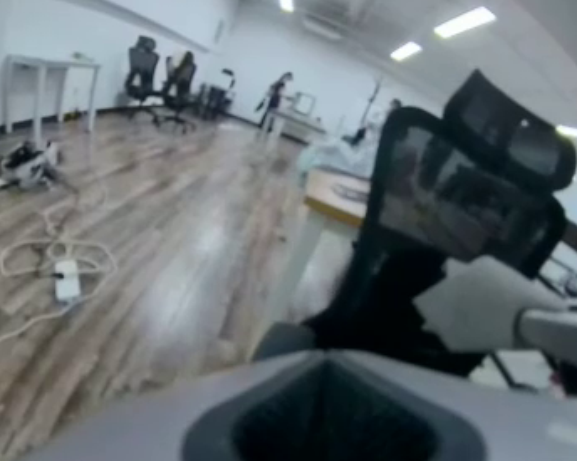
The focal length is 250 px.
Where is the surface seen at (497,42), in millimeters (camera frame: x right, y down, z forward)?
(3011, -2856, 2455)

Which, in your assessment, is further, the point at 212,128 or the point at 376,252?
the point at 212,128

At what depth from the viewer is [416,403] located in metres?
0.057

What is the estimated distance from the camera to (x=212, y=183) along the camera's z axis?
2290 mm

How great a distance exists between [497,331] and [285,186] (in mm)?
2772

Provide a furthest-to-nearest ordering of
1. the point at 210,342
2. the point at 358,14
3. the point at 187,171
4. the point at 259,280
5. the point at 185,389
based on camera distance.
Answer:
the point at 358,14, the point at 187,171, the point at 259,280, the point at 210,342, the point at 185,389

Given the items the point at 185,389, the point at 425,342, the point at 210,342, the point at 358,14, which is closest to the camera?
the point at 185,389

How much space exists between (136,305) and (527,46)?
16.290 feet

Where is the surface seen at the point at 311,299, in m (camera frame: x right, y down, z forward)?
(0.125, 0.394, 1.401)

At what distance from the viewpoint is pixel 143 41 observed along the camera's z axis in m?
2.750

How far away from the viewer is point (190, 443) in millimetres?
45

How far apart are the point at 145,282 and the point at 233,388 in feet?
4.005

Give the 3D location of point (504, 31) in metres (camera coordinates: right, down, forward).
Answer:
(2.865, -2.807, 2.155)

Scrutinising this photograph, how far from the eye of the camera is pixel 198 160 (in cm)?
271.7

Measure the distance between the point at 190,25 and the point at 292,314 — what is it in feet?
16.205

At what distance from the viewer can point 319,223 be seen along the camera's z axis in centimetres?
55.8

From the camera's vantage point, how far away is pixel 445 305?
0.169m

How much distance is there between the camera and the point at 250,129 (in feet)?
17.755

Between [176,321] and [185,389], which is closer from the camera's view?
[185,389]

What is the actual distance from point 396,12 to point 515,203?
4.945 metres

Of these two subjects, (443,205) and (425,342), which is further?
(425,342)

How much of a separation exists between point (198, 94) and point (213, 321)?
4.991m

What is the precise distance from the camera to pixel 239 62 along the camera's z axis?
5105 mm
